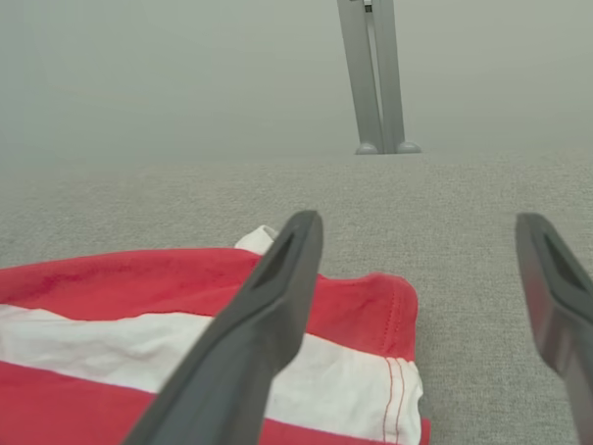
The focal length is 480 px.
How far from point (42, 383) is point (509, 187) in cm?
33.1

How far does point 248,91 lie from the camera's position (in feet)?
2.63

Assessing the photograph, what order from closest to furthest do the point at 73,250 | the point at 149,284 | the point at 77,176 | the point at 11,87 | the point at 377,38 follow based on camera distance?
the point at 149,284
the point at 73,250
the point at 77,176
the point at 377,38
the point at 11,87

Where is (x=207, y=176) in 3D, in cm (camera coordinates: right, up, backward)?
(-8.5, 4.5, -50.1)

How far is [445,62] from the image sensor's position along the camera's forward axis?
67.5 cm

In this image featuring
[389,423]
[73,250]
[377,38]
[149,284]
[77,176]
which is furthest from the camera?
[377,38]

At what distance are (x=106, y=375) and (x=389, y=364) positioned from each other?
0.13 meters

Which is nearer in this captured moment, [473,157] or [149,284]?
[149,284]

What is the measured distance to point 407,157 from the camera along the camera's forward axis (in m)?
0.47

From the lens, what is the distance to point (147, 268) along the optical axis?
28.1 cm

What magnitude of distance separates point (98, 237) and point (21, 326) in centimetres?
15.4

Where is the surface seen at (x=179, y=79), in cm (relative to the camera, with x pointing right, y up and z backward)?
(-18.8, 23.4, -82.8)

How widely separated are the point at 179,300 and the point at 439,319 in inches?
5.54

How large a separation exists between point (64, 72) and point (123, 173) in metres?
0.45

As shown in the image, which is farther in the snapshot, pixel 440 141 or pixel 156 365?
pixel 440 141

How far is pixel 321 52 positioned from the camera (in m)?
0.73

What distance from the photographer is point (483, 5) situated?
612 millimetres

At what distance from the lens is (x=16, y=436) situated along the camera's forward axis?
0.24 m

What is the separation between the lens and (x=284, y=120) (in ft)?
2.66

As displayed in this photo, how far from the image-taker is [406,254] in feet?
1.07

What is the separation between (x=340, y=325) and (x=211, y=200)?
0.25 metres

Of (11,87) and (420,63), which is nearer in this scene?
(420,63)

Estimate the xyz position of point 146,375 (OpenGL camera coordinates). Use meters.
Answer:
(-0.065, -0.068, -0.237)
